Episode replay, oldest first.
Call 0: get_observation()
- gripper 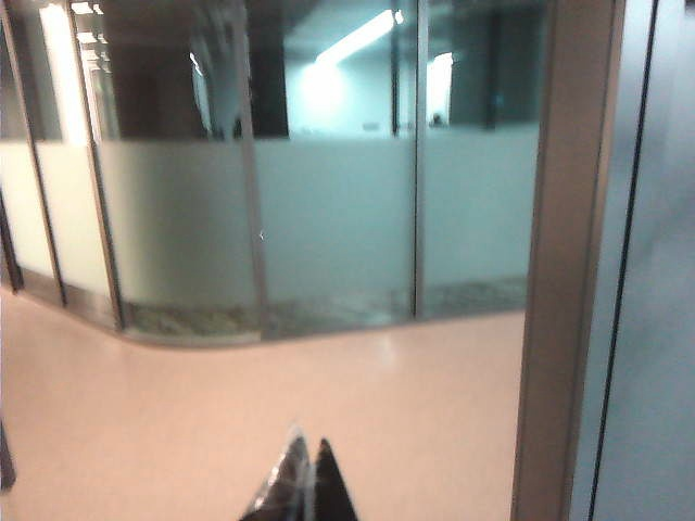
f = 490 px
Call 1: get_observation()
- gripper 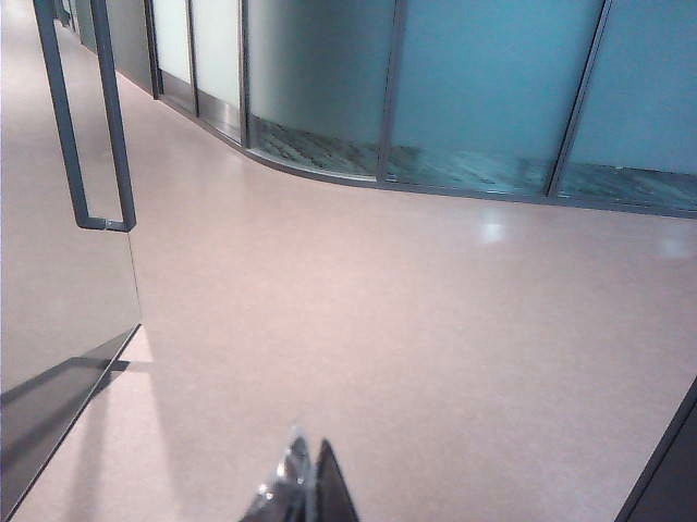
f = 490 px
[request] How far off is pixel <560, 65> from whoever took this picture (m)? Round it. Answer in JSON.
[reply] {"result_m": 2.3}
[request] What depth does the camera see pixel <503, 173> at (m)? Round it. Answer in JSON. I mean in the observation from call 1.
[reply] {"result_m": 2.6}
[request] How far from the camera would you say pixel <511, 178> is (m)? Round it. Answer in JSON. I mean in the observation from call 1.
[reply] {"result_m": 2.6}
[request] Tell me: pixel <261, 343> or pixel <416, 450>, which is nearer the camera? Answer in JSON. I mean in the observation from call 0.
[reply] {"result": "pixel <416, 450>"}
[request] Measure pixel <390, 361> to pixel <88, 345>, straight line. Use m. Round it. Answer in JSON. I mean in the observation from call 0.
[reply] {"result_m": 1.7}
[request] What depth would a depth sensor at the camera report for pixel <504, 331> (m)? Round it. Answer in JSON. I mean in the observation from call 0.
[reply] {"result_m": 2.9}
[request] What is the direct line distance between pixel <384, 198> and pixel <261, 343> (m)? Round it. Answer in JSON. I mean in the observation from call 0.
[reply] {"result_m": 1.1}
